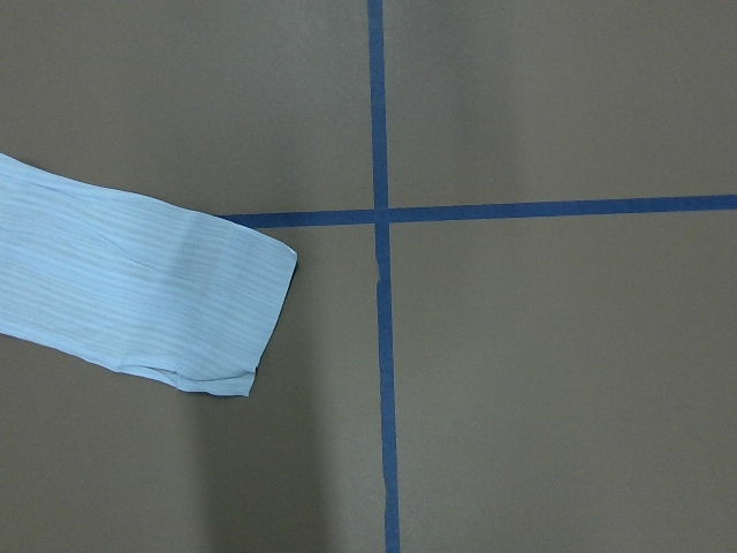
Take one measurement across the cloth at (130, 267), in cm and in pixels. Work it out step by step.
Real size ≈ 12.0 cm
Endpoints: (102, 365), (151, 198)
Apparent size = √((151 - 102)² + (365 - 198)²) = 174 px
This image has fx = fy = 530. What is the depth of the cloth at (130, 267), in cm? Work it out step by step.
Depth = focal length × real size / apparent size = 530 × 12.0 / 174 = 36.6 cm
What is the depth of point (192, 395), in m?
0.370
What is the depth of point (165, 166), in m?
0.368
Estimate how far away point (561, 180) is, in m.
0.365
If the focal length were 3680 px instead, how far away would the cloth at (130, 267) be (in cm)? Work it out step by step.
Depth = focal length × real size / apparent size = 3680 × 12.0 / 174 = 253.8 cm
